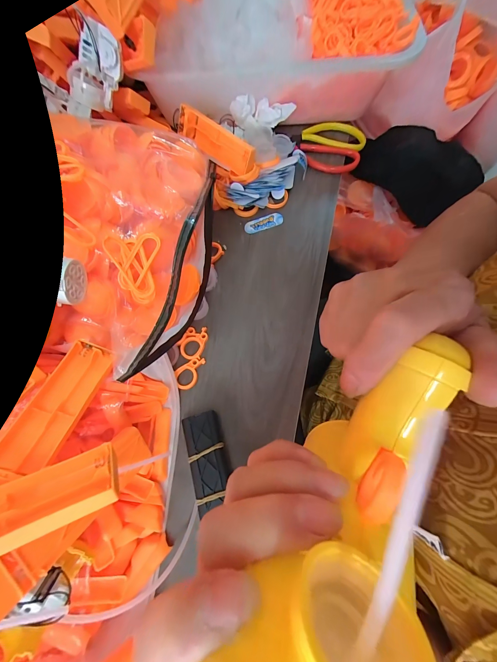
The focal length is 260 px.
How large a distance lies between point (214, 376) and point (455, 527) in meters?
0.201

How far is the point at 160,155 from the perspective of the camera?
257 mm

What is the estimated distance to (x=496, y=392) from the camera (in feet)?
0.304

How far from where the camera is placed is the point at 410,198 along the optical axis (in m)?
0.470

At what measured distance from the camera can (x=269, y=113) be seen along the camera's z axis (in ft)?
1.110

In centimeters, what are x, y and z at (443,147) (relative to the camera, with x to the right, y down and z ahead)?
(35.0, -33.0, 45.8)

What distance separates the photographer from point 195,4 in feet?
0.883

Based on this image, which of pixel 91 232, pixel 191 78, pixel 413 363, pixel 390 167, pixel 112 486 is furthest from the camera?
pixel 390 167

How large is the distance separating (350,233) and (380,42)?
0.832 feet

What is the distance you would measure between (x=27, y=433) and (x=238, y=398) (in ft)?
0.533

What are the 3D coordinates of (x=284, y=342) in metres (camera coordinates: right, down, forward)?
(0.038, 0.012, 0.276)

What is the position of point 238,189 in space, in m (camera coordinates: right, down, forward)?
(-0.013, -0.172, 0.310)

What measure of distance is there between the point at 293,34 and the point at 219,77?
107 millimetres

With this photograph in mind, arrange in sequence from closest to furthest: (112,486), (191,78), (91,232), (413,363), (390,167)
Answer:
(413,363) < (112,486) < (91,232) < (191,78) < (390,167)

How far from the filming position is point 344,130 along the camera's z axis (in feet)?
1.225

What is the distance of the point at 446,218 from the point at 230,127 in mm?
301

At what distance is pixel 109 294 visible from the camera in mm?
222

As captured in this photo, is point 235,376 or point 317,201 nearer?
point 235,376

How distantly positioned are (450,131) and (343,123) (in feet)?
1.029

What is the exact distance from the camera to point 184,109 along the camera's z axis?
0.982ft

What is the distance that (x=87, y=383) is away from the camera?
20.2 centimetres

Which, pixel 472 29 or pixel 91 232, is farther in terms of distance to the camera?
pixel 472 29

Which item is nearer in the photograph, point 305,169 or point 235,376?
point 235,376
